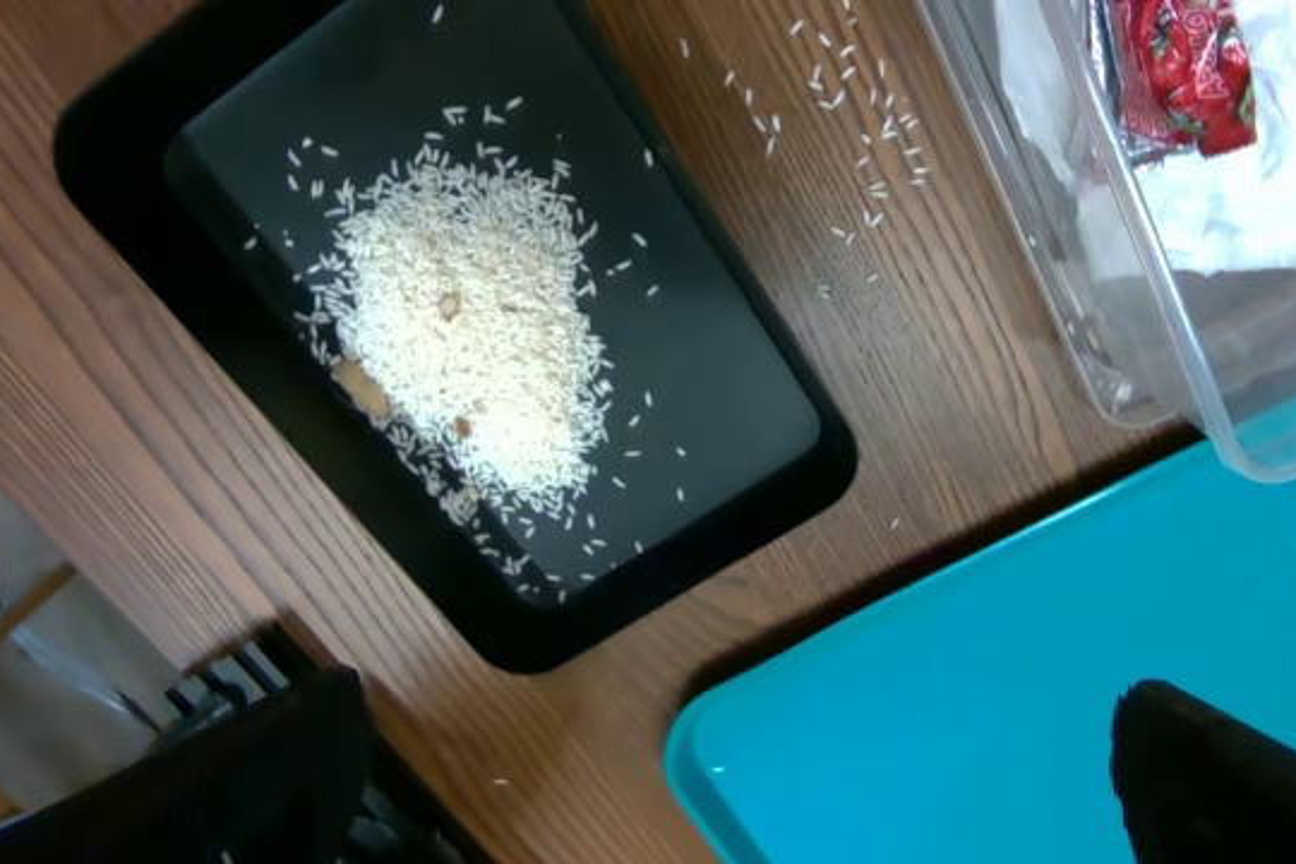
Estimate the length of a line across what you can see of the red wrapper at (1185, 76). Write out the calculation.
Physical span ~ 4.5 cm
Opposite edges: (1120, 80), (1248, 74)
Span in the image = sqrt((1248 - 1120)**2 + (80 - 74)**2) = 128 px
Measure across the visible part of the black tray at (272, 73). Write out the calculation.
Physical span ~ 18.4 cm
Opposite edges: (267, 412), (666, 159)
Span in the image = sqrt((666 - 267)**2 + (412 - 159)**2) = 472 px
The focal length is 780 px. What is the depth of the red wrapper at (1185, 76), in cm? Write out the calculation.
Depth = focal length * physical span / span in the image = 780 * 4.5 / 128 = 27.4 cm
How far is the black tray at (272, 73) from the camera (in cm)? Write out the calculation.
Depth = focal length * physical span / span in the image = 780 * 18.4 / 472 = 30.4 cm
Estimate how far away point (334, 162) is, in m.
0.304
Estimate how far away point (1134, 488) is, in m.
0.362
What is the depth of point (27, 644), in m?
1.206
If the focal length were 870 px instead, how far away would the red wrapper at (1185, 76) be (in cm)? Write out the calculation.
Depth = focal length * physical span / span in the image = 870 * 4.5 / 128 = 30.6 cm
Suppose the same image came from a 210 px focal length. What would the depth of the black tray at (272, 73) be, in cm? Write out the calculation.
Depth = focal length * physical span / span in the image = 210 * 18.4 / 472 = 8.2 cm
